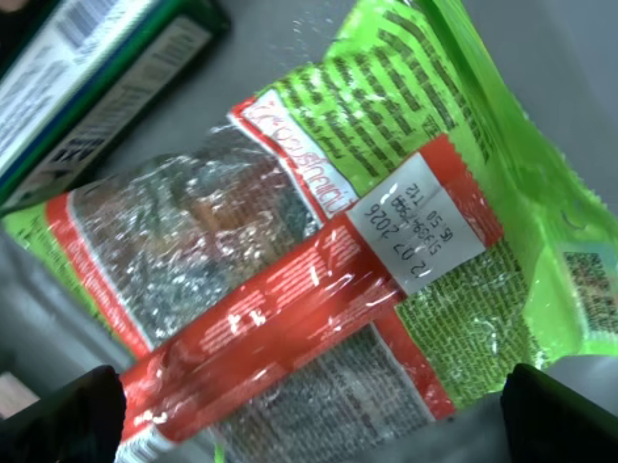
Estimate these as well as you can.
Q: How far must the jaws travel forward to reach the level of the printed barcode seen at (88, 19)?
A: 5 cm
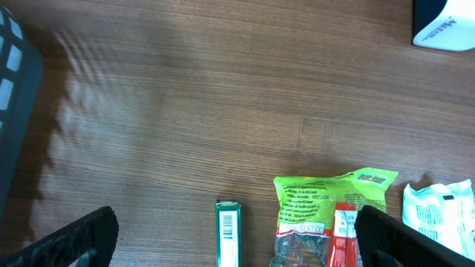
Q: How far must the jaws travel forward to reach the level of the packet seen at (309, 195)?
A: 12 cm
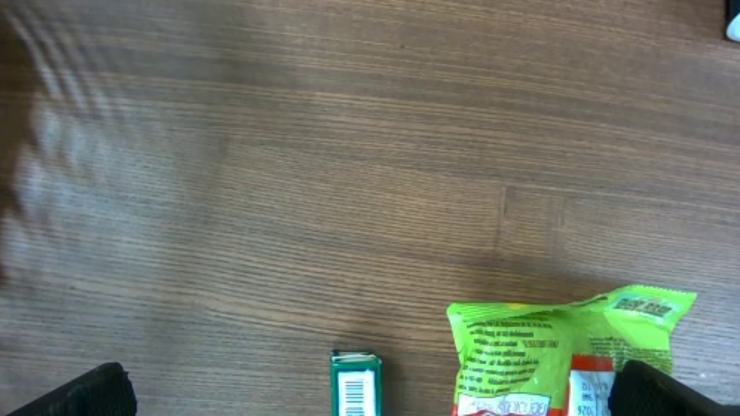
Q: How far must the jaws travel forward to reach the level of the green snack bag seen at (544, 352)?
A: 12 cm
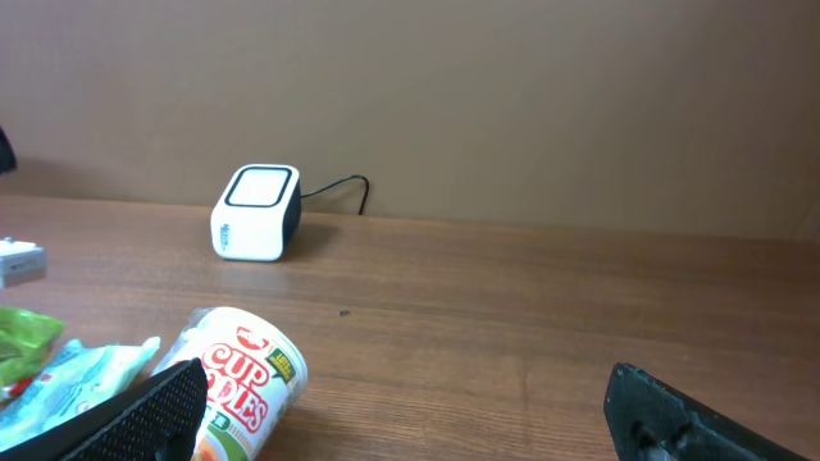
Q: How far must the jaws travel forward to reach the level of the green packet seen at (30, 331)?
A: 20 cm
